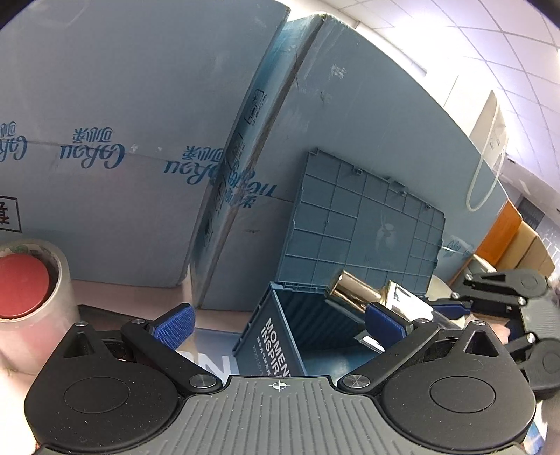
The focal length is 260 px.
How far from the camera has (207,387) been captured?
0.059 meters

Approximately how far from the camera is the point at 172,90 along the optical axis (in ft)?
0.453

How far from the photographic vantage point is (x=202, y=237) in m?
0.227

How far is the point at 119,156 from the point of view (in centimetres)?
15.1

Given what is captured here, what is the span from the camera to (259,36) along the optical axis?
0.133 meters

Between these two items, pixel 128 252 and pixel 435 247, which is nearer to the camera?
pixel 128 252

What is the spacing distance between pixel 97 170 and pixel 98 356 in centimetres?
14.6

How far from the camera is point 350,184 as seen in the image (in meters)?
0.191

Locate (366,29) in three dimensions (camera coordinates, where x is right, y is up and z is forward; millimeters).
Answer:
(1271, 3163, 2780)

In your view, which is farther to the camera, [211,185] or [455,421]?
[211,185]

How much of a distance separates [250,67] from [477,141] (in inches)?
11.04

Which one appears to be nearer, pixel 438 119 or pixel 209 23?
pixel 209 23

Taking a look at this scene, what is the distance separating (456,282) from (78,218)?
0.564 m

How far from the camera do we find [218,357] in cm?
20.9

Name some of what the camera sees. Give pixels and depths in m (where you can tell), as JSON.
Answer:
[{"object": "blue storage box", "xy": [269, 336], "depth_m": 0.165}, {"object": "tape roll", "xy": [62, 292], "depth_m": 0.128}, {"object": "cardboard cartons", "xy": [122, 140], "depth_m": 0.146}, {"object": "glass bottle", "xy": [370, 291]}]

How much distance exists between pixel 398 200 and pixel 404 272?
0.243ft

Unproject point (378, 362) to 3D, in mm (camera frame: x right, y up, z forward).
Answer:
(30, -37, 70)

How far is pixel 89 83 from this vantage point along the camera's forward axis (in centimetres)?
11.0
